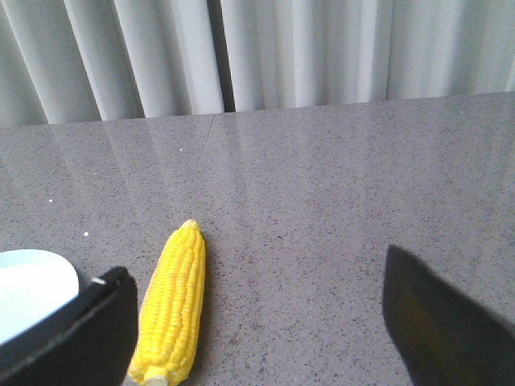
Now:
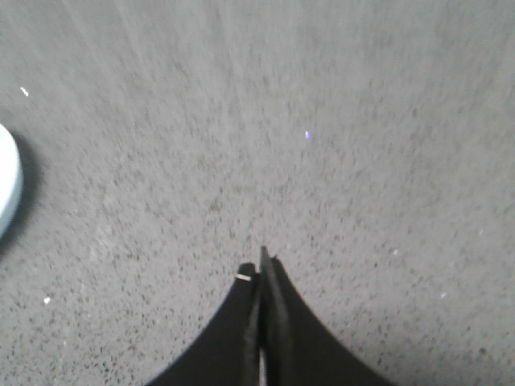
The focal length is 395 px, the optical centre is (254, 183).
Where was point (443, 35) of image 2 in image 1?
[422, 208]
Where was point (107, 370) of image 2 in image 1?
out of view
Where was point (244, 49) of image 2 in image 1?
[263, 208]
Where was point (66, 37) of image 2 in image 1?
[123, 189]
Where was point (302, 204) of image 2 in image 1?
[307, 343]
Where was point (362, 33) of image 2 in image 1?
[357, 201]
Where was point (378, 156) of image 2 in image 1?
[370, 304]
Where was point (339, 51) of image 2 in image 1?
[339, 215]
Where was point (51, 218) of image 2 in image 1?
hidden
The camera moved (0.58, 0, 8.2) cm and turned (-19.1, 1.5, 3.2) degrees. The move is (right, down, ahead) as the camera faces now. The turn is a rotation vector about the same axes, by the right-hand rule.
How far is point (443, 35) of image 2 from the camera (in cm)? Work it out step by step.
Match in image 1: (422, 208)
Lens distortion: small
Corrected for the turn = (422, 208) rotated by (19.1, -1.5, -3.2) degrees = (414, 64)
Disparity in x = 414 - 443 = -29 px
Pixels from centre = 414 - 254 = 160 px
Depth = (focal length * move right - pixels from centre * move ahead) / disparity = (395 * 0.58 - 160 * 8.2) / (-29) = (229.1 - 1312) / (-29) = -1082.9 / (-29) = 37.3 cm
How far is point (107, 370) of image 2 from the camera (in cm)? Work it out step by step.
Match in image 1: out of view, so can't triangulate
Depth ≈ 22.1 cm
